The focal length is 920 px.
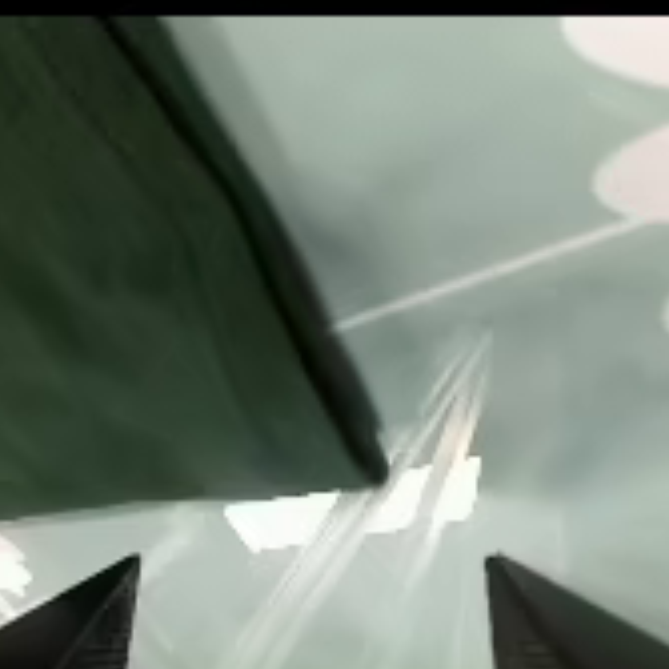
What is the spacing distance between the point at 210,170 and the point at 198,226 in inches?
0.48

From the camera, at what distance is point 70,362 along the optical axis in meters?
0.222

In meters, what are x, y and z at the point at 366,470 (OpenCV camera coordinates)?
(0.007, 0.031, 0.205)

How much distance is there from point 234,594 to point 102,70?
0.152 m

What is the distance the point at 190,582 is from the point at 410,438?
0.345ft

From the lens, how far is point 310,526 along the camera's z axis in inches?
8.94

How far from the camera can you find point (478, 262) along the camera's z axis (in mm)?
165

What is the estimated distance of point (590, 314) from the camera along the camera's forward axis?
16.1cm

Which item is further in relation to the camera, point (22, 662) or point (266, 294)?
point (266, 294)

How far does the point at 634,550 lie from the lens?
0.611 ft

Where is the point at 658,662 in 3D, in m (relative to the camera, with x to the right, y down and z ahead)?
(0.049, 0.050, 0.138)

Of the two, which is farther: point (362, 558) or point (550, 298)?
point (362, 558)

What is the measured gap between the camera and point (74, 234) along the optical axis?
0.201 meters

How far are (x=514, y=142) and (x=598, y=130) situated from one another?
1.3 centimetres

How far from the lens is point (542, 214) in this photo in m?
0.155

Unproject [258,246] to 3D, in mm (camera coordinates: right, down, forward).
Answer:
(-15, -18, 185)

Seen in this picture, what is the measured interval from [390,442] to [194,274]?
0.055 m

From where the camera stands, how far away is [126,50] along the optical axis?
0.173 meters

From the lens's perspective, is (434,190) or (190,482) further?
(190,482)

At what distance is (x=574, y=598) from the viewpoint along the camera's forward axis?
167 mm
